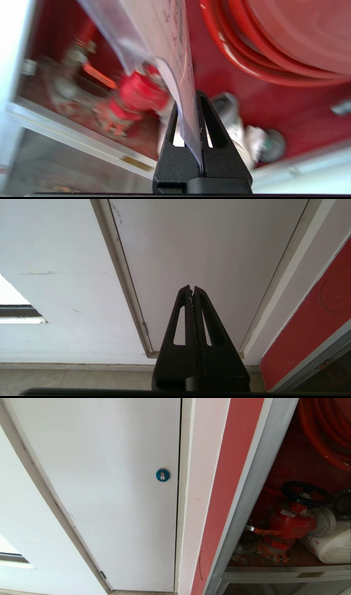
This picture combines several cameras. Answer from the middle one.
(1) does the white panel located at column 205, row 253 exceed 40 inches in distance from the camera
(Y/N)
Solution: N
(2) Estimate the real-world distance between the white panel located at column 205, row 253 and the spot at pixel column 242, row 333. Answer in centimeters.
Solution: The white panel located at column 205, row 253 and the spot at pixel column 242, row 333 sit about 51.6 centimeters from each other.
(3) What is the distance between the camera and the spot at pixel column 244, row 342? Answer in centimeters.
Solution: The range from the camera to the spot at pixel column 244, row 342 is 95.9 centimeters.
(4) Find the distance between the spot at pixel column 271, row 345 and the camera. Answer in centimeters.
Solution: The spot at pixel column 271, row 345 sits 88.5 centimeters from the camera.
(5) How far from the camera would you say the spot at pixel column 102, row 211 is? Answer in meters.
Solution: From the viewpoint of this photo, the spot at pixel column 102, row 211 is 0.471 meters away.
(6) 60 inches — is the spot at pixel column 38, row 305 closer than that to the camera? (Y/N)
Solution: Y
